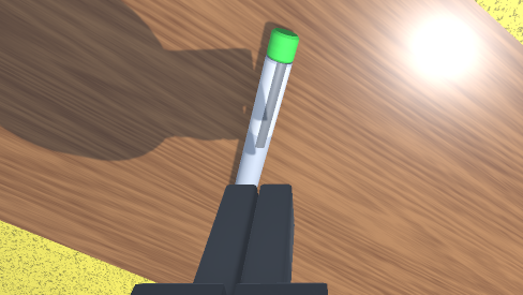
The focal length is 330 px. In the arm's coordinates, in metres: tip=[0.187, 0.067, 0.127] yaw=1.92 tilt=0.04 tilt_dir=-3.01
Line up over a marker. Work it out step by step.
Marker: pixel (267, 104)
Spot straight below the gripper: (274, 138)
Offset right in the picture ~ 0.000 m
Offset up in the picture ~ 0.023 m
Picture right, in the arm's axes = (cos(yaw), sin(yaw)) = (cos(1.92), sin(1.92)) = (-0.342, 0.940)
Picture up, in the arm's axes = (-sin(yaw), cos(yaw)) = (-0.940, -0.342)
Move = offset right * picture right + offset up * picture up = 0.000 * (-0.342, 0.940) + 0.023 * (-0.940, -0.342) = (-0.022, -0.008) m
Target = tip + move = (0.187, 0.067) + (-0.022, -0.008) = (0.165, 0.059) m
Distance to move = sqrt((-0.022)**2 + (-0.008)**2) = 0.023 m
Lined up to begin with (within 0.02 m)? 0.023 >= 0.02, so no
